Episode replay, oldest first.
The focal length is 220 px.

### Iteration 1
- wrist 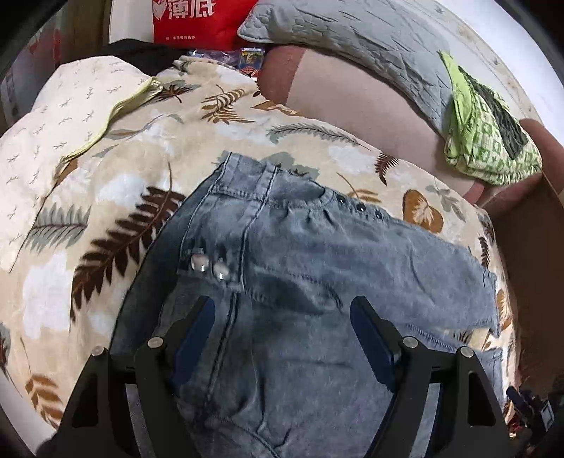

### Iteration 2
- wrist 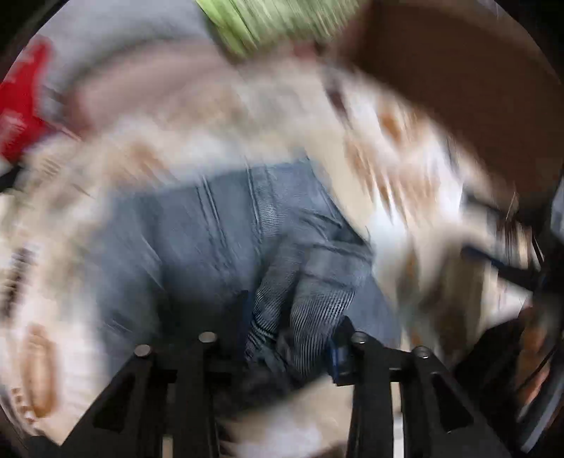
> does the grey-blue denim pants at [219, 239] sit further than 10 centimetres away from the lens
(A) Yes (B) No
A
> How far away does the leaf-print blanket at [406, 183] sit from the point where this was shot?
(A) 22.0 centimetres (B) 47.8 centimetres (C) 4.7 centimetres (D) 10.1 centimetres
A
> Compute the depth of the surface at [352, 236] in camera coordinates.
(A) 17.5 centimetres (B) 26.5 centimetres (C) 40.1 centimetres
A
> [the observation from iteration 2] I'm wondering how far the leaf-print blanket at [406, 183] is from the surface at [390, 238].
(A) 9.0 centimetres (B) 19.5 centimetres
A
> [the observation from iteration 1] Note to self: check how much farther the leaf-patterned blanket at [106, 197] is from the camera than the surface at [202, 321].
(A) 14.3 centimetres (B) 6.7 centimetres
B
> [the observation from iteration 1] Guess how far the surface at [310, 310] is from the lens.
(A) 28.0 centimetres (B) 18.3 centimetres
B
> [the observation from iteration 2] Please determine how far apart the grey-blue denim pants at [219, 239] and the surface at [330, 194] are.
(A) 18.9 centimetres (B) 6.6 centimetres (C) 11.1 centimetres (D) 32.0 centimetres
C
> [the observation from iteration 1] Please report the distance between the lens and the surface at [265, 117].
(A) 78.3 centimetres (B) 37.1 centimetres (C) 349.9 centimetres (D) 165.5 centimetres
B
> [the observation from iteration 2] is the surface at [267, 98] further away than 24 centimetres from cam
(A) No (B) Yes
B
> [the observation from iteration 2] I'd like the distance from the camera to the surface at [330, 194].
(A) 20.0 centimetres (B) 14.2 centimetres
A
